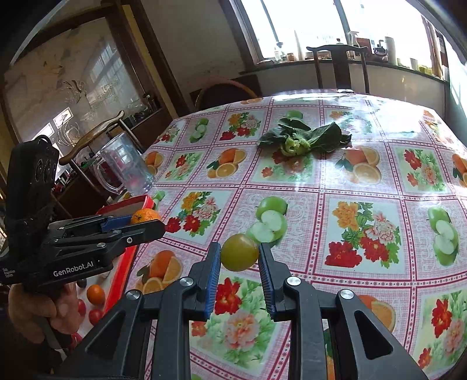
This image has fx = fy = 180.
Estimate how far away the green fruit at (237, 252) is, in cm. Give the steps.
Real span ≈ 2.5 cm
Opposite edges: (226, 240), (251, 266)
Span in pixels = √((251 − 226)² + (266 − 240)²) = 36 px
Distance from the camera = focal length × real span / span in pixels = 180 × 2.5 / 36 = 12.5 cm
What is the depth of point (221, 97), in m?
1.579
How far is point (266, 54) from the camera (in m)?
1.208
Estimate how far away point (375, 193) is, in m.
0.192
